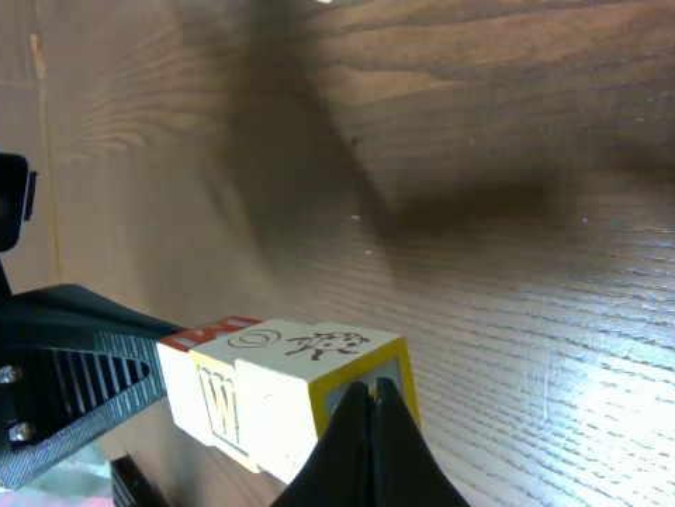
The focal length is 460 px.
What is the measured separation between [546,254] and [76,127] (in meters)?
0.68

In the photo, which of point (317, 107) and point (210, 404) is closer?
point (210, 404)

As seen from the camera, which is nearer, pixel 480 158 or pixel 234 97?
pixel 480 158

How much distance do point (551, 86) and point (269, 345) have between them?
115 millimetres

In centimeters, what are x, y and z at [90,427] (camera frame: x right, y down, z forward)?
(-8.7, 6.2, 16.5)

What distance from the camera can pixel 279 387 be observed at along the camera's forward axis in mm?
100

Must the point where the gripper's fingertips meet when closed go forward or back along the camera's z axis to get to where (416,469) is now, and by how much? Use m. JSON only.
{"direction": "back", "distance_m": 0.035}

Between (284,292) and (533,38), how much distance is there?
18.3 cm

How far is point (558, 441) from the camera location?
0.486 ft

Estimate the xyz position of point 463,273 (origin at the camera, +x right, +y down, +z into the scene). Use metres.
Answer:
(0.048, 0.008, 0.171)

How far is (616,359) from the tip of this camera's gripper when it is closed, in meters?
0.09

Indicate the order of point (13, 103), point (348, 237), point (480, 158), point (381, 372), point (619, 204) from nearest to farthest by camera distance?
point (381, 372) → point (619, 204) → point (480, 158) → point (348, 237) → point (13, 103)

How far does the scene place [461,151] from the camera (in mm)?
166

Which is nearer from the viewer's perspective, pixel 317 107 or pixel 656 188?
pixel 656 188

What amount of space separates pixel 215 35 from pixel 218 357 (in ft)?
0.85

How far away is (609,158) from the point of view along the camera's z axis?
0.13 meters

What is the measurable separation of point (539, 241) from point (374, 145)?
3.37 inches

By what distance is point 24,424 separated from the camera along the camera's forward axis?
0.16m

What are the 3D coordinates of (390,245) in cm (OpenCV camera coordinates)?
(2.3, -0.3, 19.9)

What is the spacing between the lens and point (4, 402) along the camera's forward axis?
162 millimetres

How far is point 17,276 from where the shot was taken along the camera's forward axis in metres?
0.85

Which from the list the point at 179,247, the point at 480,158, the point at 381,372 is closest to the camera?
the point at 381,372

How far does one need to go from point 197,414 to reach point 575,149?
13.7 cm

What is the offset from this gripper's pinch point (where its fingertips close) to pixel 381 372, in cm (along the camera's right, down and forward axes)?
(0.6, -0.7, 1.1)

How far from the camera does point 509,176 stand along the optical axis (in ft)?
0.50

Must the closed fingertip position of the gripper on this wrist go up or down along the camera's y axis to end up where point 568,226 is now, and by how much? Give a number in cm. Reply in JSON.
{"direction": "up", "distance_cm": 4.3}

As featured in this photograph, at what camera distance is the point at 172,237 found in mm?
402
